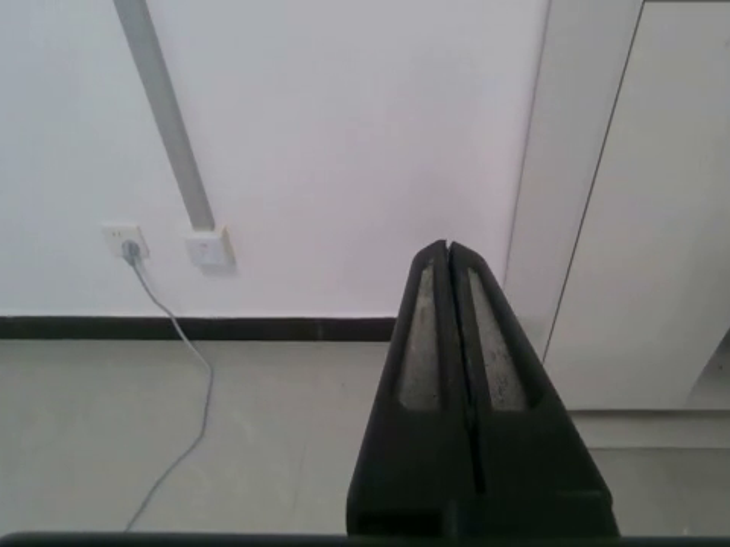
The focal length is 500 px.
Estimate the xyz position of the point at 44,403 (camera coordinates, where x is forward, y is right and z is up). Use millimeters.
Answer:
(1086, -668, -273)

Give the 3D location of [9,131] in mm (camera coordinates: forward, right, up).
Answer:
(893, -601, 241)

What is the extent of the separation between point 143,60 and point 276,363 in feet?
2.118

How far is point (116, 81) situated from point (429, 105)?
502mm

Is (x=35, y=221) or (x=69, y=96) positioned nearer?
(x=69, y=96)

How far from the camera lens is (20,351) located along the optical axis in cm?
118.2

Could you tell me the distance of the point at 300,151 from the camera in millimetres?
888

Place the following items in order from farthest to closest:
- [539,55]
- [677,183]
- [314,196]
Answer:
[314,196] → [539,55] → [677,183]

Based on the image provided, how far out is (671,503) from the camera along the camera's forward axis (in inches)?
34.70

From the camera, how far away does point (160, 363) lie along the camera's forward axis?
3.751 ft

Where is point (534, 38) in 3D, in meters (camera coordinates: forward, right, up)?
(0.753, 0.260, 0.362)

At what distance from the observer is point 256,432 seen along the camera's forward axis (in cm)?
101.8

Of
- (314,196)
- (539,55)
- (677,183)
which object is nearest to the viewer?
(677,183)

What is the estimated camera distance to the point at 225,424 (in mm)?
1032

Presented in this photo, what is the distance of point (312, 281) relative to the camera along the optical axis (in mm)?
1072

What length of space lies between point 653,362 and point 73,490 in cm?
104.9

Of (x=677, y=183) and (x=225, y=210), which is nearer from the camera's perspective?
(x=677, y=183)

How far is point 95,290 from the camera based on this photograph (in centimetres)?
111.3

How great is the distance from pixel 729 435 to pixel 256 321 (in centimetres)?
103.1

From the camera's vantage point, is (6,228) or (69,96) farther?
(6,228)

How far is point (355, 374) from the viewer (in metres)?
1.107

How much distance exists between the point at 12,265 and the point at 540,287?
104.4 centimetres

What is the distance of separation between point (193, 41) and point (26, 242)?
0.562 metres
